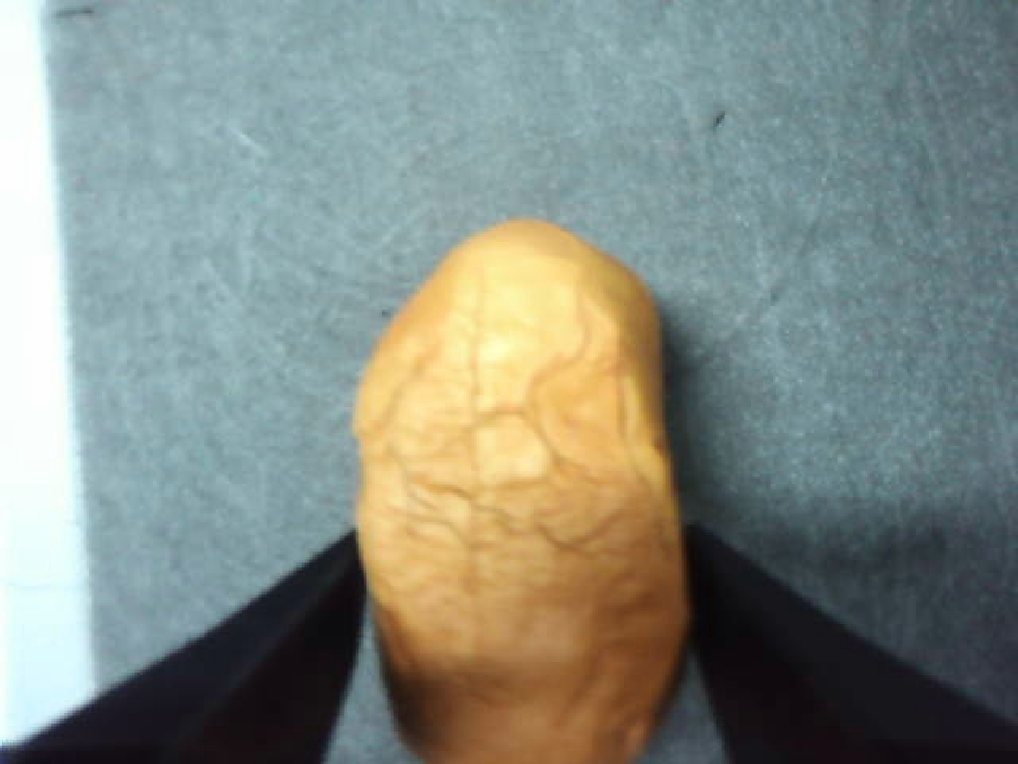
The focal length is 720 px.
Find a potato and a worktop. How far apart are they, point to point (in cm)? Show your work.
Potato: at (517, 508), depth ~ 9.3 cm
Worktop: at (829, 239), depth ~ 14.8 cm
Offset in the image plane ~ 7.8 cm
Depth offset = 14.8 - 9.3 = 5.5 cm
Distance = sqrt(offset in the image plane**2 + depth offset**2) = sqrt(7.8**2 + 5.5**2) = 9.5 cm
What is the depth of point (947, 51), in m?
0.152
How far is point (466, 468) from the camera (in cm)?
9.4
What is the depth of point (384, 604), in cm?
9.7
